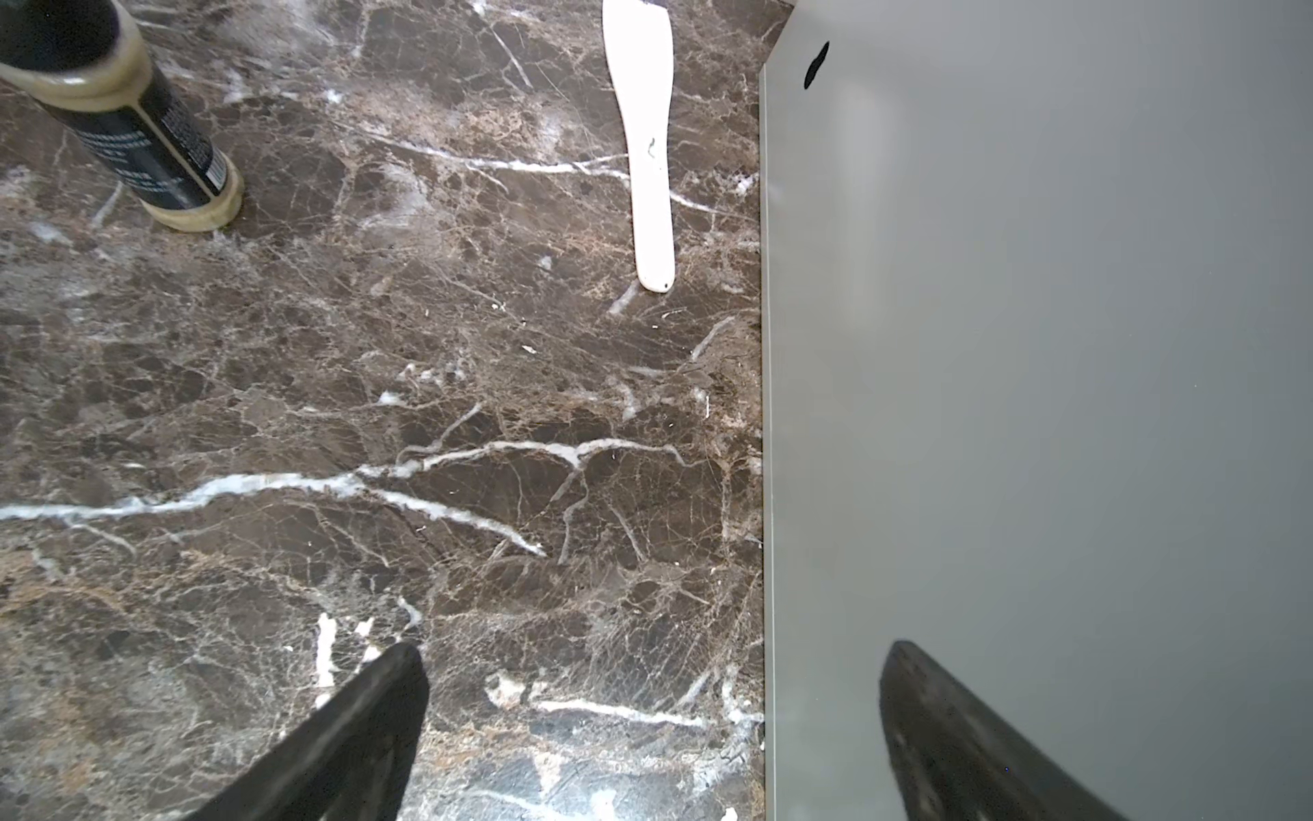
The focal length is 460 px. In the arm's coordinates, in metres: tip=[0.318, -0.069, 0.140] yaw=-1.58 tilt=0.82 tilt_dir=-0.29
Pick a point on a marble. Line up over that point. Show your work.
Marble: pixel (362, 420)
Where the gripper would land: (566, 618)
Error right in the picture ≈ -0.098 m
Error up in the picture ≈ 0.082 m
Picture right, in the arm's axes = (cos(yaw), sin(yaw)) = (cos(-1.58), sin(-1.58)) = (-0.009, -1.000)
Picture up, in the arm's axes = (-sin(yaw), cos(yaw)) = (1.000, -0.009)
Move = error right * picture right + error up * picture up = -0.098 * (-0.009, -1.000) + 0.082 * (1.000, -0.009) = (0.083, 0.097) m
Target = tip + move = (0.318, -0.069) + (0.083, 0.097) = (0.401, 0.028) m
Distance to move = sqrt(0.083^2 + 0.097^2) = 0.128 m
Lined up to begin with (within 0.02 m)? 0.128 >= 0.02, so no
